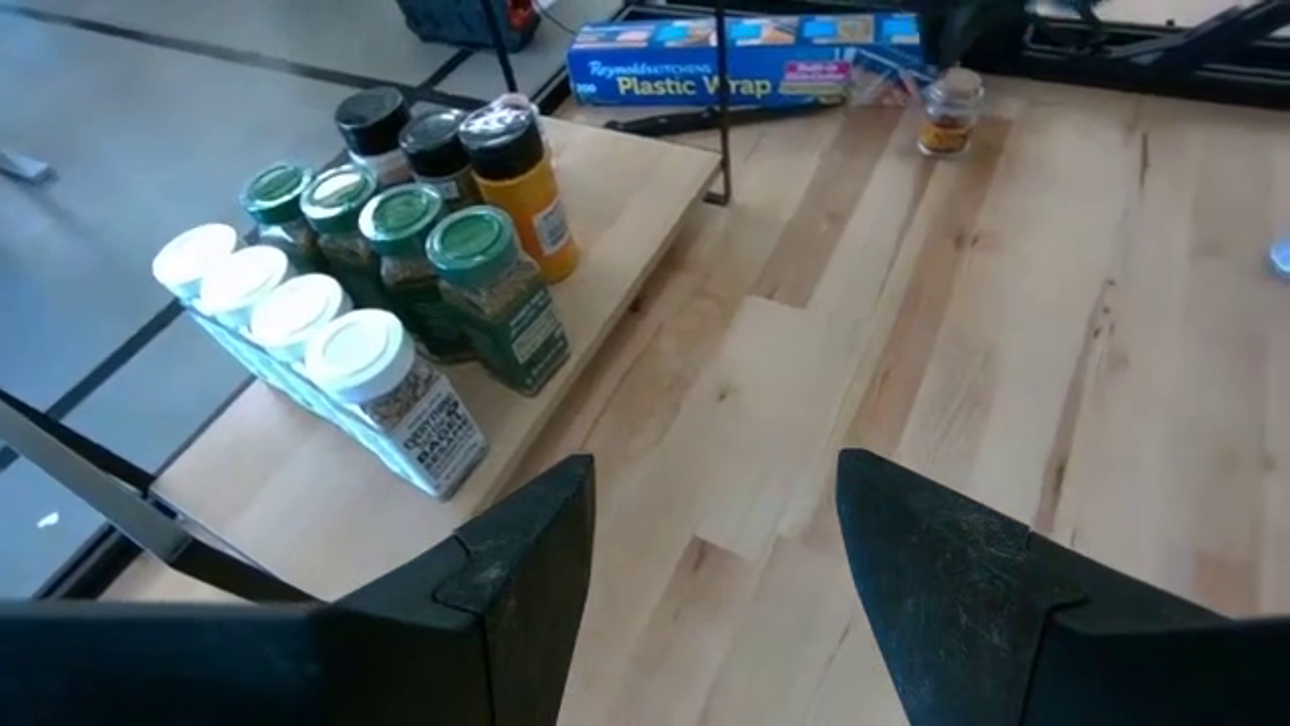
- Can the hand, opened 8 centimetres, get around the black lid at (373, 113)? Yes or no?
- Yes.
- Distance from the black lid at (373, 113) to the black-lidded jar at (428, 140)? A rough figure will do. Write numbers in words.
- Five centimetres.
